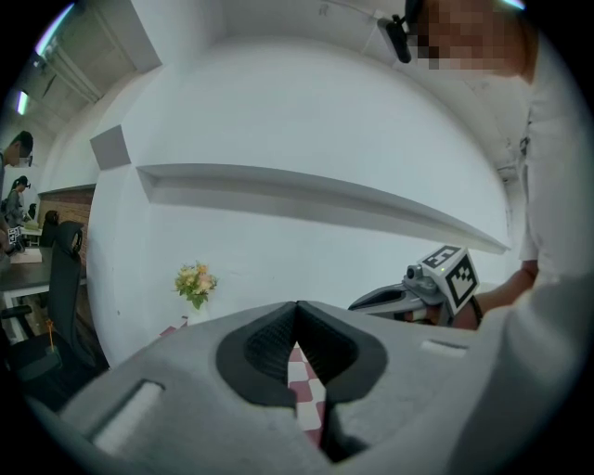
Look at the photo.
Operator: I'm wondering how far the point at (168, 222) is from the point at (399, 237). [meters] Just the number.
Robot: 1.291
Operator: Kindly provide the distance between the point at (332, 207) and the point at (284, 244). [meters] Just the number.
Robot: 0.302
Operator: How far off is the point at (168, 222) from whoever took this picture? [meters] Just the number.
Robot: 0.580
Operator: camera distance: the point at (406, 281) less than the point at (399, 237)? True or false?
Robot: true
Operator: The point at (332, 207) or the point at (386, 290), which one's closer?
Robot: point at (386, 290)
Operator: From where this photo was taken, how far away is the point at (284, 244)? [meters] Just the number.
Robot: 0.646
